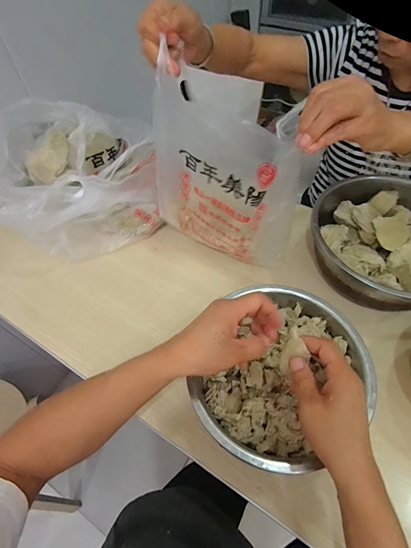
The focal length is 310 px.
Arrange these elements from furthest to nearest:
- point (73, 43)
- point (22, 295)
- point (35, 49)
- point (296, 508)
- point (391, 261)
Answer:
point (73, 43) → point (35, 49) → point (22, 295) → point (391, 261) → point (296, 508)

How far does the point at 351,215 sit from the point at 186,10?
40.9 cm

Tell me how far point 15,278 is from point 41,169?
0.228 meters

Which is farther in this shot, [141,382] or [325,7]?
[325,7]

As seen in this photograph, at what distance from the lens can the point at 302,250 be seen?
619 mm

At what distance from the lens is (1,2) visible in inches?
23.22

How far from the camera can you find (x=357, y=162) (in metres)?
0.749

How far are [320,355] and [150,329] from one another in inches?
12.21

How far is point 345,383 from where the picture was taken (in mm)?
283

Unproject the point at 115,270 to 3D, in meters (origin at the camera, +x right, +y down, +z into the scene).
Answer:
(-0.176, -0.006, 0.604)

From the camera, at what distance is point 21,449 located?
1.048 ft

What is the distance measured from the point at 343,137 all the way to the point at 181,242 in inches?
14.71

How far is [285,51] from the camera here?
632 mm

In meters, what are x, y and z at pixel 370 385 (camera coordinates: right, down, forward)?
(0.198, 0.134, 0.369)

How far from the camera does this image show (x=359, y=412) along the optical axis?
275mm

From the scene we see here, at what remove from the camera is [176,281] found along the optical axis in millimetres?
589

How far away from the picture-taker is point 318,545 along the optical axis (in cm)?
35.7

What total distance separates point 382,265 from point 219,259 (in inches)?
11.35

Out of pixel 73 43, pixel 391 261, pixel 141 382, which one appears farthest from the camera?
pixel 73 43

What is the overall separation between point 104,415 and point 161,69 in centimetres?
42.2

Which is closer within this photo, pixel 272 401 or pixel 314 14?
pixel 272 401

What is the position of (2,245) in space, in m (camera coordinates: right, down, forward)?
(-0.436, -0.062, 0.659)

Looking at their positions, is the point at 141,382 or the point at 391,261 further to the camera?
the point at 391,261
